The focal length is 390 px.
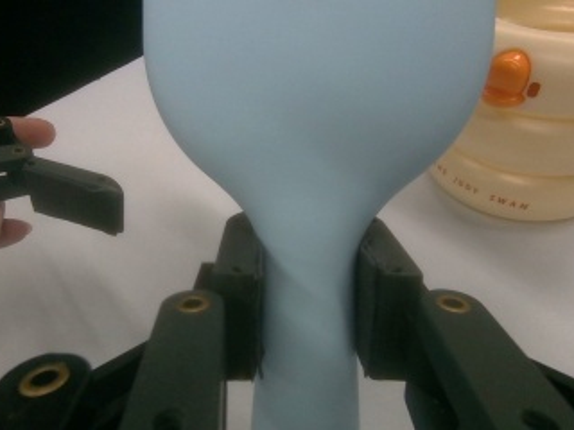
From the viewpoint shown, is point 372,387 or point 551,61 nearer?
point 551,61

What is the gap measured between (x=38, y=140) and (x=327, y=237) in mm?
166

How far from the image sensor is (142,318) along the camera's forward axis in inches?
8.15

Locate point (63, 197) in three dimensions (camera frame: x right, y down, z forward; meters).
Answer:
(-0.089, -0.007, 0.150)

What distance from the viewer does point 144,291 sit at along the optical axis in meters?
0.218

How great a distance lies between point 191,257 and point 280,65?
0.590 feet

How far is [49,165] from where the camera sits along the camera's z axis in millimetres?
149

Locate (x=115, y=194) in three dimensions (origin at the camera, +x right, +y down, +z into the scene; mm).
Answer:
(-67, -8, 148)

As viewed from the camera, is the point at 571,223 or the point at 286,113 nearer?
the point at 286,113

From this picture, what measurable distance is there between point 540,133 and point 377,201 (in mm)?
131

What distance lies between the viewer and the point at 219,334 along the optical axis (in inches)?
2.37

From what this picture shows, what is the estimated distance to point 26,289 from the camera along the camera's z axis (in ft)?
0.750

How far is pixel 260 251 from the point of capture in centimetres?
8.3

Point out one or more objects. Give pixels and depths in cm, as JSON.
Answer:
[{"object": "brush handle", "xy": [309, 359], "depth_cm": 7.8}]

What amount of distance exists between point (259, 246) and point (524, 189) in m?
0.166

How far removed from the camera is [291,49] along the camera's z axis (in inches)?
2.66

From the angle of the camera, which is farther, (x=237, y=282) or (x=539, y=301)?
(x=539, y=301)

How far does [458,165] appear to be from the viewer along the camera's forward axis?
21.2cm
